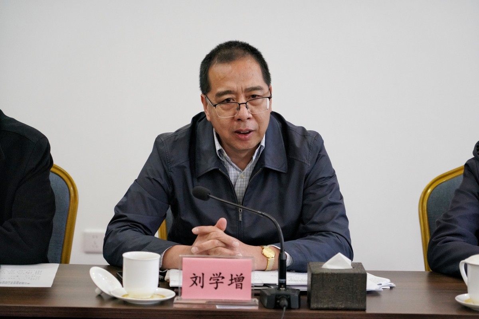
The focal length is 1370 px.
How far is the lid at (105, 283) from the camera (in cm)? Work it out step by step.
Endpoints: (90, 268), (121, 287)
True size ≈ 8.1 cm
Apparent size = sqrt((121 - 90)^2 + (287 - 268)^2) = 36 px
Distance from the camera = focal length * true size / apparent size = 1370 * 8.1 / 36 = 308.2 cm
